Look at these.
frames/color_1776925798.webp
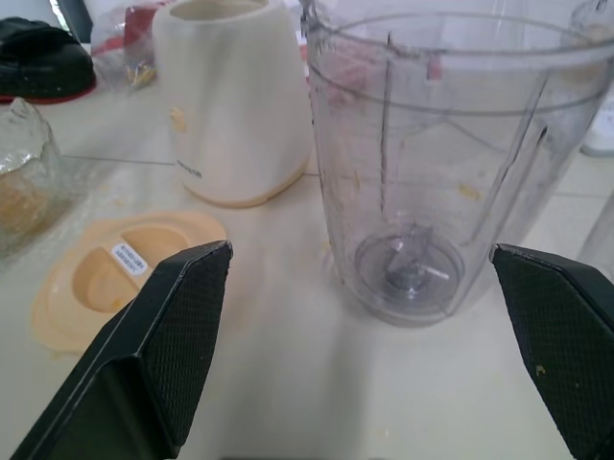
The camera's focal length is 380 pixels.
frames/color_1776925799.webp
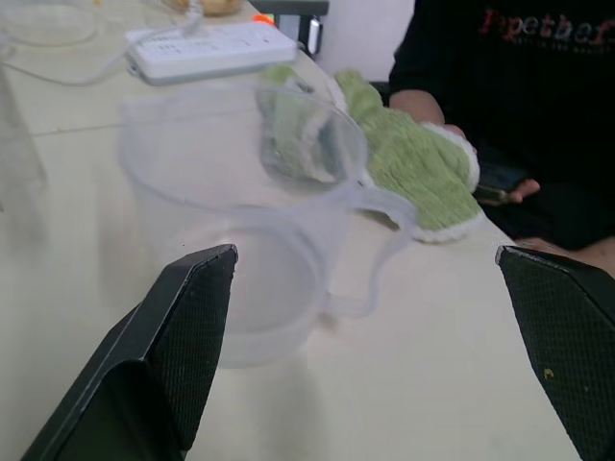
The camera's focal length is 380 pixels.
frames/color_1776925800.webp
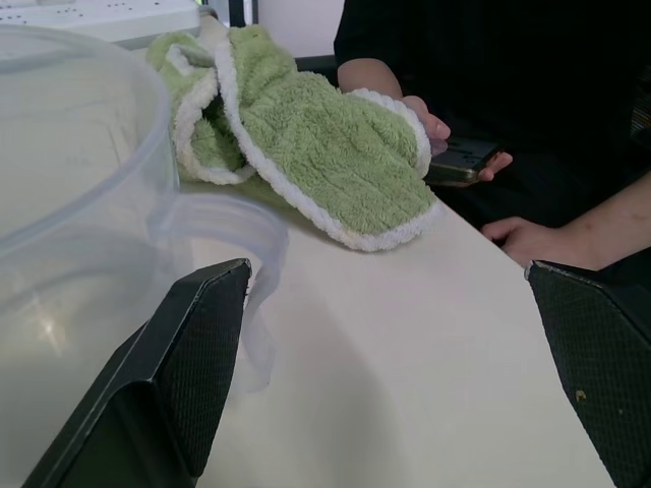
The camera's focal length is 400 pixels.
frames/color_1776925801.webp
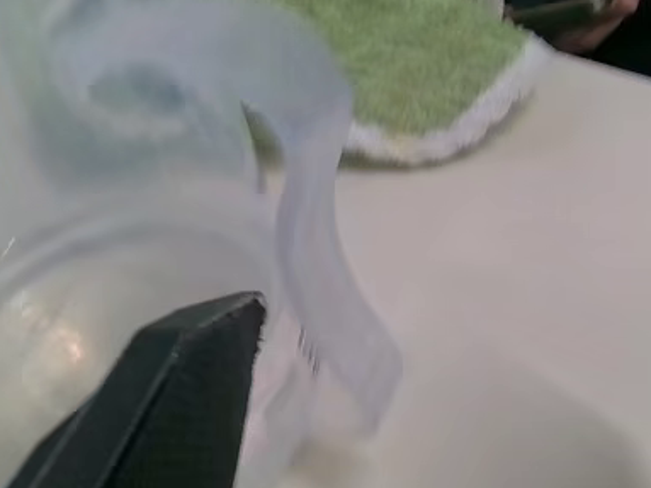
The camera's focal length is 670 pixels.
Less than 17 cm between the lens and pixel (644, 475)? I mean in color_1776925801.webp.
Yes.
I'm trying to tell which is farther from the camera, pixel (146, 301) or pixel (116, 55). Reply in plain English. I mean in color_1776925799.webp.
Pixel (116, 55), I'd say.
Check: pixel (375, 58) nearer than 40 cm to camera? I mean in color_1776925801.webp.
Yes.
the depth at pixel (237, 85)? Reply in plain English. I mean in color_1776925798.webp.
Roughly 28.6 cm.
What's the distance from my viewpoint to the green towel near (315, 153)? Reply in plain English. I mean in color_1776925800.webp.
I'd estimate 21.3 cm.
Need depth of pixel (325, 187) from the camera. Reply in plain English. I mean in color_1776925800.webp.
21.2 cm from the camera.
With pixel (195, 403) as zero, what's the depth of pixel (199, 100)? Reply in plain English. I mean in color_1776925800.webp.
by 13.4 cm
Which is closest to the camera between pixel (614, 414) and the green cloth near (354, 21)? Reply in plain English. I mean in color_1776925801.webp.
Pixel (614, 414) sits closer.
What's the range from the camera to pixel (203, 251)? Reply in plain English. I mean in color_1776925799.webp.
9.2 cm or so.
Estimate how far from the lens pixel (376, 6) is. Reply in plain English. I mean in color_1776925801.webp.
21.5 cm from the camera.
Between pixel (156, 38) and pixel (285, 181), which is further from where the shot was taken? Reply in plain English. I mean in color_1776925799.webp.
My answer is pixel (156, 38).
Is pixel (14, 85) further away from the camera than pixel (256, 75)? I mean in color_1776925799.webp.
No.
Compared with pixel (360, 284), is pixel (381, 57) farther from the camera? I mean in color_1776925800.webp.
Yes.
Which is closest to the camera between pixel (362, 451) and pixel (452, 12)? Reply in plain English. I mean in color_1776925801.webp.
Pixel (362, 451) is nearer the lens.
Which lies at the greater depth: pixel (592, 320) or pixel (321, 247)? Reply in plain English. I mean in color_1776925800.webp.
Pixel (321, 247) is deeper.
